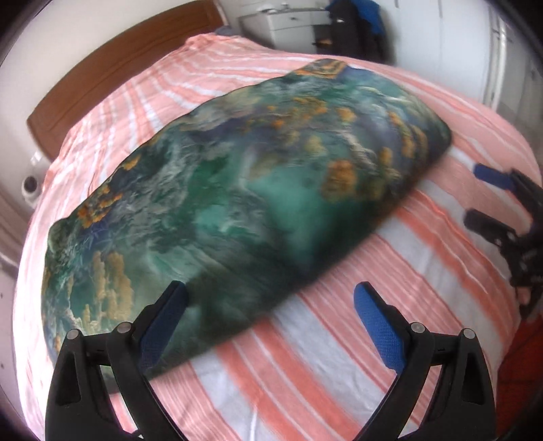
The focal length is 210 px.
Tell me if the spot at (376, 116) is farther away than the spot at (167, 144).
[a] No
[b] Yes
Answer: [a] No
Need depth of the spot at (137, 97) from the camera.
[a] 16 inches
[b] 35 inches
Answer: [b] 35 inches
How far are the spot at (369, 318) and the spot at (137, 97) from each other?
[a] 110 inches
[b] 55 inches
[c] 220 inches
Answer: [b] 55 inches
Give me the depth of the spot at (383, 246).
[a] 10 inches
[b] 6 inches
[c] 17 inches
Answer: [b] 6 inches
